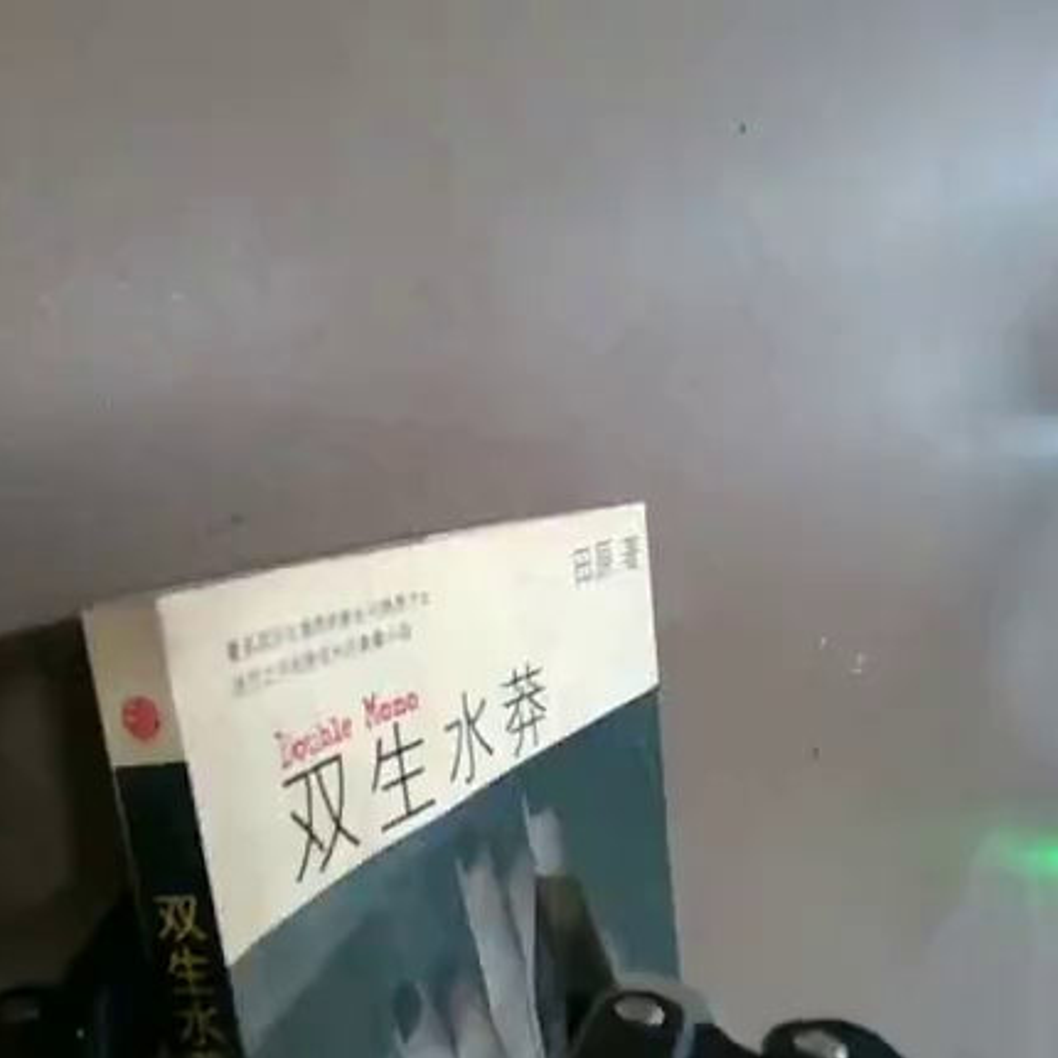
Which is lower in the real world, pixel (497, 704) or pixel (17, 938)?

It's pixel (17, 938).

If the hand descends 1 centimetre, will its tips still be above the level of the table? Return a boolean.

true

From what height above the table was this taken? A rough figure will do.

The camera is at 14 centimetres.

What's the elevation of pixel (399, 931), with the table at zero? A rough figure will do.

Its height is 3 centimetres.

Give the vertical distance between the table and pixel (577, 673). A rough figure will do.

It's 2 centimetres up.

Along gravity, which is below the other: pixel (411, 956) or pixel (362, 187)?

Pixel (362, 187) is lower.

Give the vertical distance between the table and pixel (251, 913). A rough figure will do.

Its height is 4 centimetres.

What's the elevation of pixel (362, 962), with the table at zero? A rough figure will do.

Its height is 3 centimetres.

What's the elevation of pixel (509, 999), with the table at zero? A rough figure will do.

It's 3 centimetres up.

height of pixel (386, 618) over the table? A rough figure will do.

Its height is 3 centimetres.

